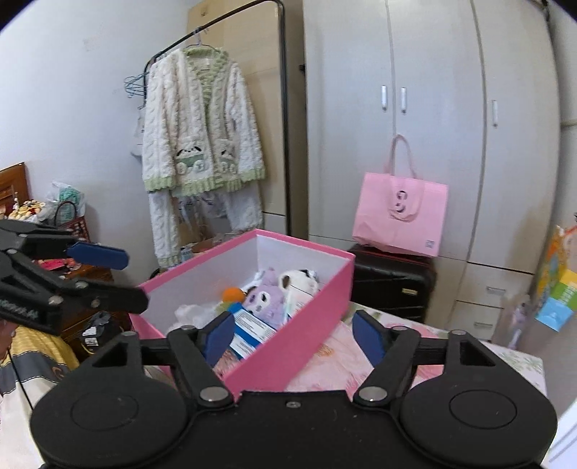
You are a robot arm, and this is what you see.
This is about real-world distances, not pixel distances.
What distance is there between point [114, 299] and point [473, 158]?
41.7 inches.
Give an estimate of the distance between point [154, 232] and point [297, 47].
45.2 inches.
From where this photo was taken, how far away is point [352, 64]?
32.2 inches.
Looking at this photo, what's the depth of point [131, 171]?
51.7 inches.
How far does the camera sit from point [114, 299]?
5.5 inches.
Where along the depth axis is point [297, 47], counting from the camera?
42.4 inches.
